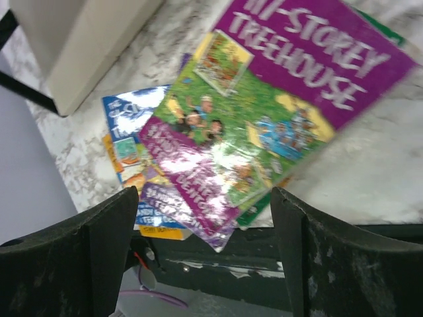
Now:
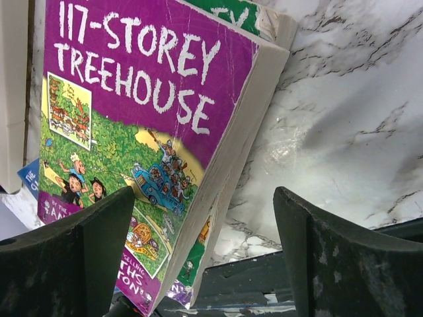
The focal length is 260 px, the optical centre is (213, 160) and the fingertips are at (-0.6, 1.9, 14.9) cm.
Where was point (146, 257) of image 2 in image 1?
[234, 189]
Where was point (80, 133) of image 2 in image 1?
[225, 82]
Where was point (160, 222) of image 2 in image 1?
[265, 164]
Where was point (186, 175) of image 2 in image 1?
[314, 133]
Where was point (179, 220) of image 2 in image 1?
[291, 164]
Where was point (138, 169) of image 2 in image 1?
[265, 121]
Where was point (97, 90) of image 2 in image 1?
[258, 56]
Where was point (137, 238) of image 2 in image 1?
[233, 173]
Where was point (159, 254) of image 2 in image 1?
[251, 188]
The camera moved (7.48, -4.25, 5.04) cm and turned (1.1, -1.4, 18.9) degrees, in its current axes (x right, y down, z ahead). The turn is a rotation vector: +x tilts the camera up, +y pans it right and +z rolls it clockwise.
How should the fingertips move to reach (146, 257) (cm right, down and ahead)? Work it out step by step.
Same point in image 1: (234, 189)
Lens distortion: small
With the camera's turn undone = (234, 189) rotated by (-1.1, 1.4, -18.9) degrees = (249, 185)
Parallax in x = 249 − 146 = 103 px
Pixels from centre = 249 − 213 = 36 px
Depth = (focal length × move right − pixels from centre × move ahead) ÷ parallax = (260 × 7.48 − 36 × 5.04) ÷ 103 = (1944.8 − 181.44) ÷ 103 = 1763.36 ÷ 103 = 17.1 cm
Right of the camera = (x − centre x) × depth ÷ focal length = (146 − 213) × 17.1 ÷ 260 = -4.4 cm
Down from the camera = (y − centre y) × depth ÷ focal length = (257 − 160) × 17.1 ÷ 260 = 6.4 cm
Offset = (right, down, depth) − fingertips = (-4.4, 6.4, 17.1) − (-0.6, 1.9, 14.9) = (-3.8, 4.5, 2.2) cm
Between the fingers? no
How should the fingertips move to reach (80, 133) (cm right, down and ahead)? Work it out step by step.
Same point in image 1: (225, 82)
Lens distortion: small
With the camera's turn undone = (225, 82) rotated by (-1.1, 1.4, -18.9) degrees = (206, 87)
Parallax in x = 206 − 80 = 126 px
Pixels from centre = 206 − 213 = -7 px
Depth = (focal length × move right − pixels from centre × move ahead) ÷ parallax = (260 × 7.48 − (-7) × 5.04) ÷ 126 = (1944.8 − (-35.28)) ÷ 126 = 1980.08 ÷ 126 = 15.7 cm
Right of the camera = (x − centre x) × depth ÷ focal length = (80 − 213) × 15.7 ÷ 260 = -8.0 cm
Down from the camera = (y − centre y) × depth ÷ focal length = (133 − 160) × 15.7 ÷ 260 = -1.6 cm
Offset = (right, down, depth) − fingertips = (-8.0, -1.6, 15.7) − (-0.6, 1.9, 14.9) = (-7.4, -3.5, 0.8) cm
Between the fingers? no
